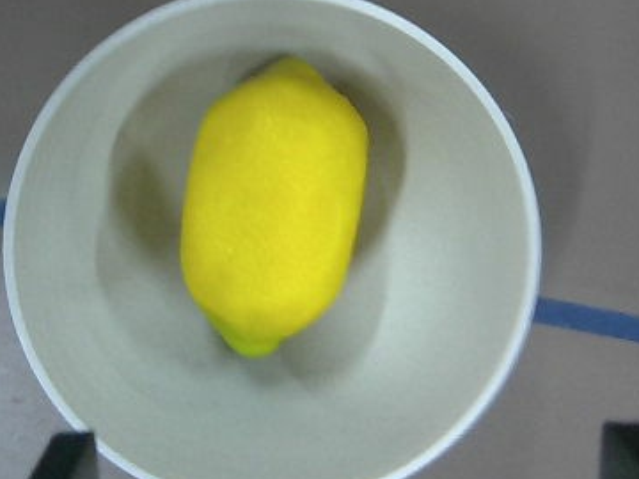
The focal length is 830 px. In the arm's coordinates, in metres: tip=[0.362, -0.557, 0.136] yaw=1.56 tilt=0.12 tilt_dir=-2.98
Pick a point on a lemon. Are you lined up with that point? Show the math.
Lemon: pixel (276, 174)
Spot straight below the gripper: (325, 312)
Gap right in the picture ≈ -0.015 m
Gap up in the picture ≈ 0.051 m
Picture right, in the arm's axes = (cos(yaw), sin(yaw)) = (cos(1.56), sin(1.56)) = (0.011, 1.000)
Picture up, in the arm's axes = (-sin(yaw), cos(yaw)) = (-1.000, 0.011)
Move = gap right * picture right + gap up * picture up = -0.015 * (0.011, 1.000) + 0.051 * (-1.000, 0.011) = (-0.051, -0.014) m
Goal = tip + move = (0.362, -0.557) + (-0.051, -0.014) = (0.311, -0.571) m
Distance to move = sqrt((-0.051)^2 + (-0.014)^2) = 0.053 m
Lined up (within 0.02 m)? 0.053 >= 0.02, so no
